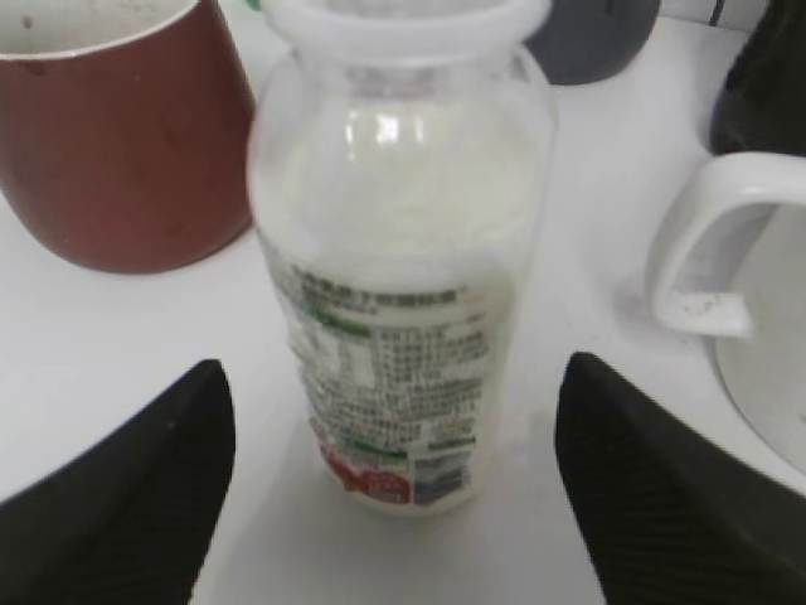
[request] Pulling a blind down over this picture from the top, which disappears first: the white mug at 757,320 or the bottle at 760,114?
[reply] the bottle
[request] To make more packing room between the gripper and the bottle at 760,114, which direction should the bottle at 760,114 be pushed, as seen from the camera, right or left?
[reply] right
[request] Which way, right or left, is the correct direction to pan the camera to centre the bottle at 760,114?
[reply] right
